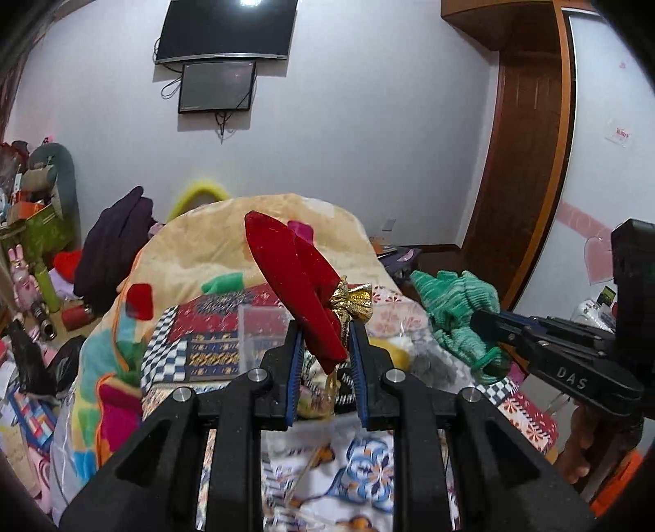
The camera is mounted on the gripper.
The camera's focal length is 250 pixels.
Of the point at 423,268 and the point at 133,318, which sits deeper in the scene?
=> point at 423,268
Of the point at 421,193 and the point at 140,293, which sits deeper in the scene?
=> point at 421,193
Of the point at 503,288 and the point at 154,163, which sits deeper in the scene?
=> point at 503,288
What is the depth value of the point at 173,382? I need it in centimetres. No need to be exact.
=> 24
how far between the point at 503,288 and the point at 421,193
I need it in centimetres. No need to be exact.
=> 103
